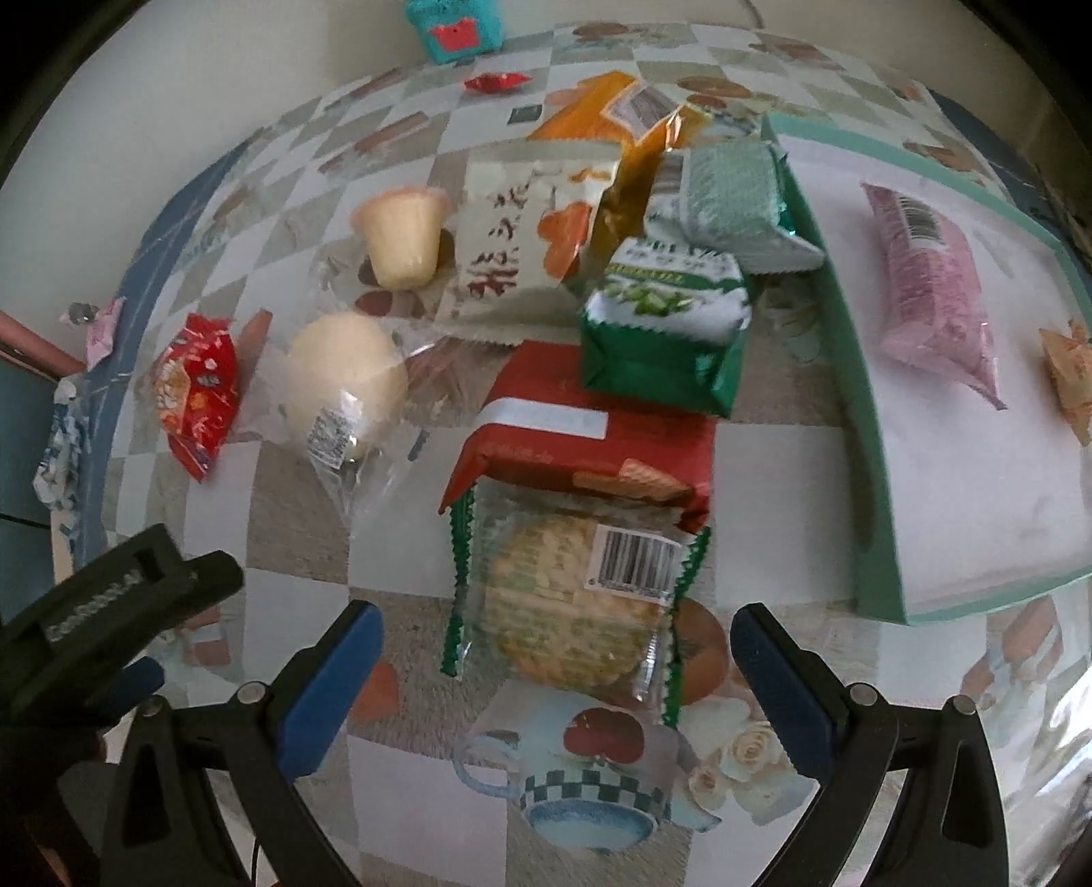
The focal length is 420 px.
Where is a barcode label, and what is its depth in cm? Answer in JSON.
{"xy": [631, 561], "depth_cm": 11.2}
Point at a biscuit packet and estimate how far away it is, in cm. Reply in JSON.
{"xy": [529, 198], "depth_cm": 12.8}
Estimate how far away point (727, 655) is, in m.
0.119
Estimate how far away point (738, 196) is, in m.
0.113
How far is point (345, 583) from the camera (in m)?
0.145
